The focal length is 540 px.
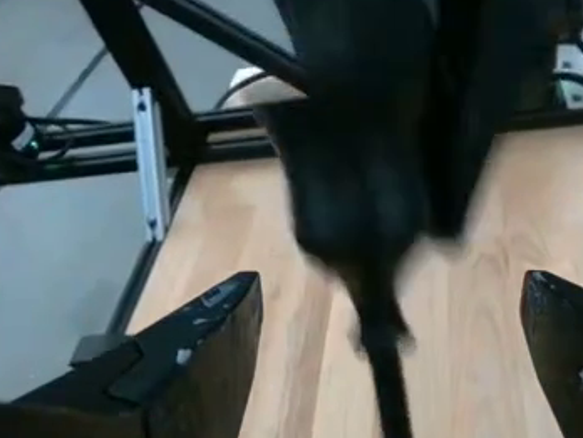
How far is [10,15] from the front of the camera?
3.63m

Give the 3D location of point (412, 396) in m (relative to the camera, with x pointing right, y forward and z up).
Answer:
(0.084, 0.369, -0.122)

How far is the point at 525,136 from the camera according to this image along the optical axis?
1.622 ft

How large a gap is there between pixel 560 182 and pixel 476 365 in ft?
0.61

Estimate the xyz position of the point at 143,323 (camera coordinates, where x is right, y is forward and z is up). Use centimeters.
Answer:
(-12.9, 49.0, -9.1)

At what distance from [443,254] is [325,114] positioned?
381mm

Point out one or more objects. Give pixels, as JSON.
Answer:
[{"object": "thin stem", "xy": [382, 381]}]

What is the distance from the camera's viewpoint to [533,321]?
98 millimetres

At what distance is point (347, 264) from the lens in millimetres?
84

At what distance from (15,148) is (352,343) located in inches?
19.51

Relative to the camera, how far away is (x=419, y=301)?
1.368 feet

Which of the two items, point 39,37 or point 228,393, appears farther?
point 39,37

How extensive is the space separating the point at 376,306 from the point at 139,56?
499 mm

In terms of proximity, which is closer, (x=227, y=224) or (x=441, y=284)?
(x=441, y=284)

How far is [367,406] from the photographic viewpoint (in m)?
0.38

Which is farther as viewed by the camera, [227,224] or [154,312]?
[227,224]

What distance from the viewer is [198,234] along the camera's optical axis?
21.51 inches

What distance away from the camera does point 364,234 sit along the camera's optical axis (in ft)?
0.27
